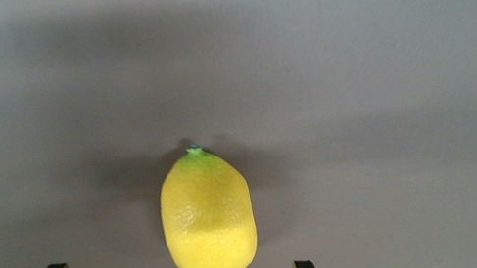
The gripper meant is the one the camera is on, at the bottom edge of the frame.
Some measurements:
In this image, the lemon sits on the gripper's right.
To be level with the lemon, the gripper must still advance 5.2 cm.
